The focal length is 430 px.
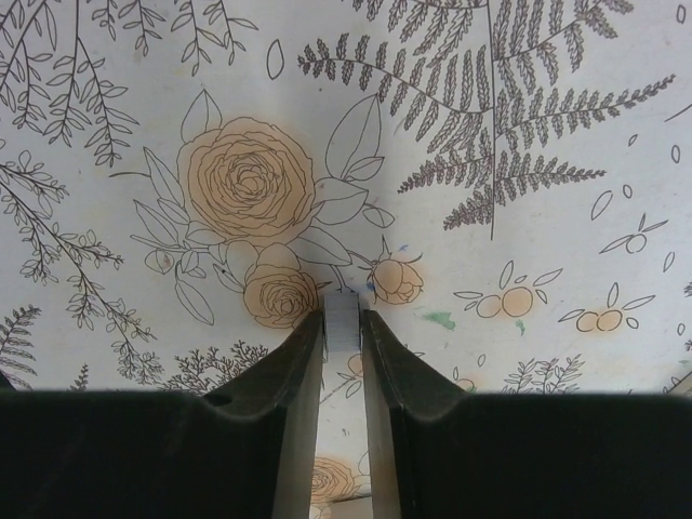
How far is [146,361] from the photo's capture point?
161 mm

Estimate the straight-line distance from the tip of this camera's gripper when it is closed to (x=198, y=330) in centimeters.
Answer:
5.3

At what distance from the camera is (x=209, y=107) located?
0.12m

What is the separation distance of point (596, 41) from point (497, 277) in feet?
0.24

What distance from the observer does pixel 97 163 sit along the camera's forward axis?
12.3 centimetres

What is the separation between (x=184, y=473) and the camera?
3.1 centimetres

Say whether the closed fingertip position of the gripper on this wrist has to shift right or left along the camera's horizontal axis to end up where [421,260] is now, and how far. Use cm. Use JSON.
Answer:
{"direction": "right", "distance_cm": 2.6}

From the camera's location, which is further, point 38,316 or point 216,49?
point 38,316

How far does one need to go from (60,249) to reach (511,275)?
5.87 inches

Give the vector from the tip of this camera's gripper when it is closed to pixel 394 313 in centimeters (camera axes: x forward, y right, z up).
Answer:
(0.1, 1.8, 0.2)

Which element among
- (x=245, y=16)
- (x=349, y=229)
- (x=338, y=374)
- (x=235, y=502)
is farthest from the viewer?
(x=338, y=374)

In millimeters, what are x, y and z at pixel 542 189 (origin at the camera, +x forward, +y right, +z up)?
(128, 59, 23)

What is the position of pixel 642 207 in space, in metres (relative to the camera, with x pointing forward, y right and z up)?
(0.131, 0.092, 0.018)

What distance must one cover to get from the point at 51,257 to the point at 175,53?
80mm

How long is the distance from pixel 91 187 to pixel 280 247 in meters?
0.06

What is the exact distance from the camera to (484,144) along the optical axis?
12.1 cm

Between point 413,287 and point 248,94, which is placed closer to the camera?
point 248,94

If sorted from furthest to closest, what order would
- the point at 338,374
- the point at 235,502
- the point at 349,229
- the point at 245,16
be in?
1. the point at 338,374
2. the point at 349,229
3. the point at 245,16
4. the point at 235,502

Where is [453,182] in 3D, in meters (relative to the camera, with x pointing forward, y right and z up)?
(0.127, 0.032, 0.024)

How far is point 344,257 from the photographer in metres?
0.14

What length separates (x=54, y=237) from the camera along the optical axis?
0.441ft

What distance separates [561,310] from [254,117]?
0.400 ft

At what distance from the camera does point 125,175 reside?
0.409 ft

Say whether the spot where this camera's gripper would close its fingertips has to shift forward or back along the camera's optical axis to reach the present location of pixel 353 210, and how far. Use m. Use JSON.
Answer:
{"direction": "back", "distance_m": 0.018}

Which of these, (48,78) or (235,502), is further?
(48,78)

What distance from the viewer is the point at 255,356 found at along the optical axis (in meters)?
0.16

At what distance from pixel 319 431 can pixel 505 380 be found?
80 millimetres
